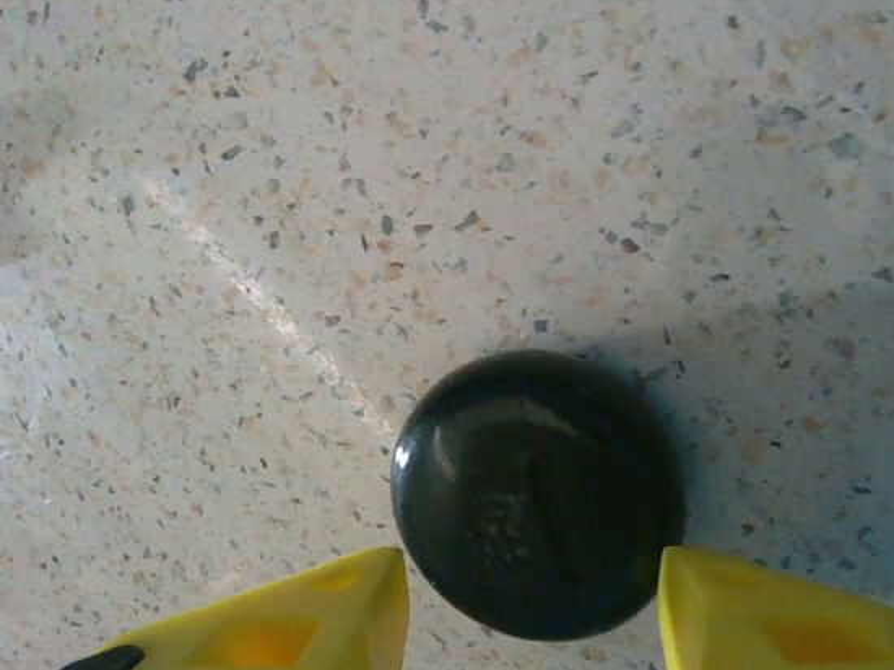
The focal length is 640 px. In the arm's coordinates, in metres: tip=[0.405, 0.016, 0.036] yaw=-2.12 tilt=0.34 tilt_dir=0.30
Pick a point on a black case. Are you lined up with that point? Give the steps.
Black case: at (537, 493)
Going straight down, the gripper lands at: (537, 565)
Error right in the picture ≈ 0.000 m
Error up in the picture ≈ 0.012 m
Picture right, in the arm's axes = (cos(yaw), sin(yaw)) = (cos(-2.12), sin(-2.12)) = (-0.522, -0.853)
Picture up, in the arm's axes = (-sin(yaw), cos(yaw)) = (0.853, -0.522)
Move = error right · picture right + error up · picture up = 0.000 · (-0.522, -0.853) + 0.012 · (0.853, -0.522) = (0.010, -0.006) m
New position = tip + move = (0.405, 0.016) + (0.010, -0.006) = (0.415, 0.010) m
Length of the move = √(0.010² + (-0.006)²) = 0.012 m
Lined up (within 0.02 m)? 0.012 < 0.02, so yes
